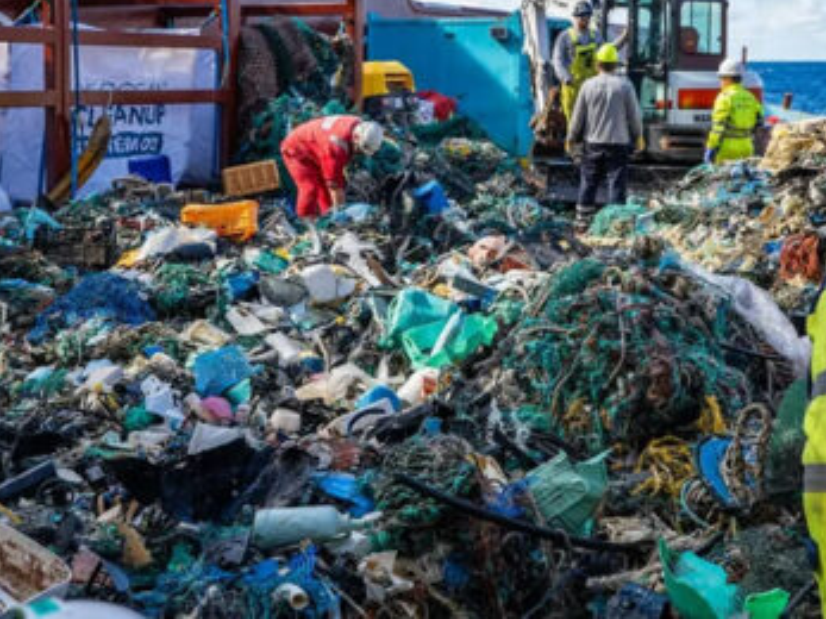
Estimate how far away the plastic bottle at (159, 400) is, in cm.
504.5
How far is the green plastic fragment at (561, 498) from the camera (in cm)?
385.2
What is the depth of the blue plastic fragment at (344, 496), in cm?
399.0
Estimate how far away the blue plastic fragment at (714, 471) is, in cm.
432.4
